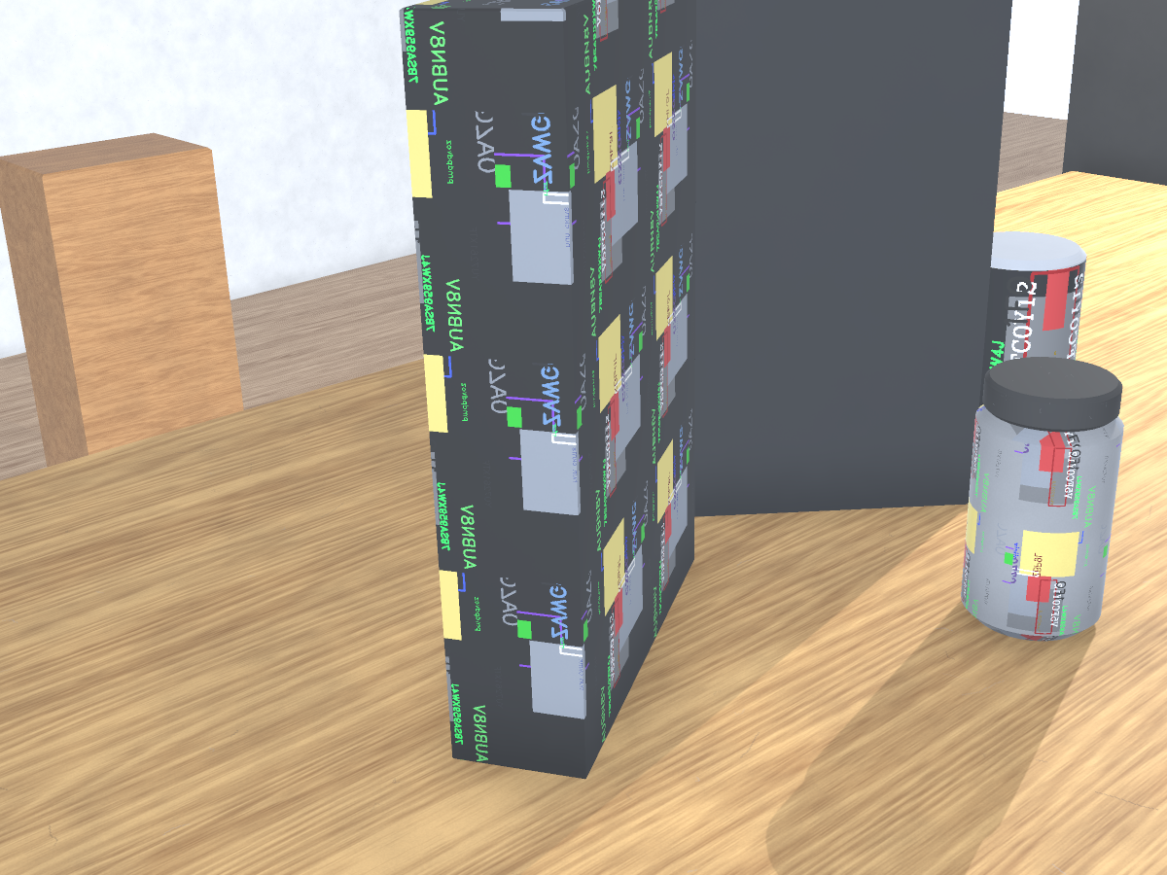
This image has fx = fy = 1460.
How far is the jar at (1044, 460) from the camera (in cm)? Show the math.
True size ≈ 12.5 cm
Edge pixels: (1025, 638), (1056, 358)
Apparent size = √((1056 - 1025)² + (638 - 358)²) = 282 px
Depth = focal length × true size / apparent size = 1460 × 12.5 / 282 = 64.7 cm
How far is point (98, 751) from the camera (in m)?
0.592
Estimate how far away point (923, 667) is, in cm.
63.5
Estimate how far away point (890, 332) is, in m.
0.747
